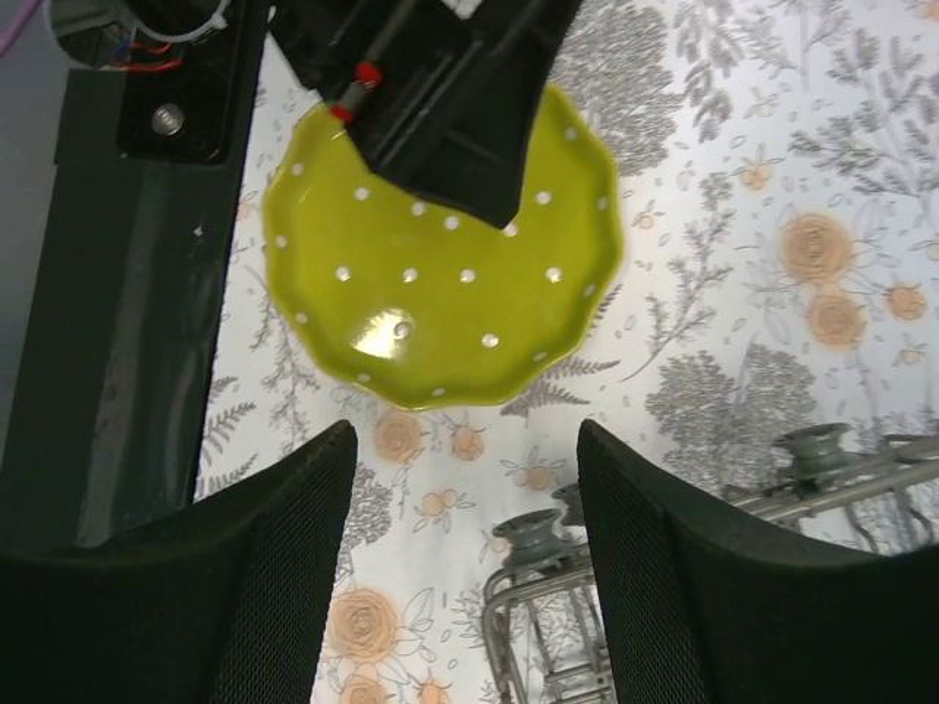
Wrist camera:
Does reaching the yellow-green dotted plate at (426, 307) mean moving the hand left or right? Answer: Left.
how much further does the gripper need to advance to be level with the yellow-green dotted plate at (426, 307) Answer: 0.149 meters.
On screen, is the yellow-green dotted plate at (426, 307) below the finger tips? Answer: No.
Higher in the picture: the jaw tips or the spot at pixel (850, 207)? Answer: The spot at pixel (850, 207).
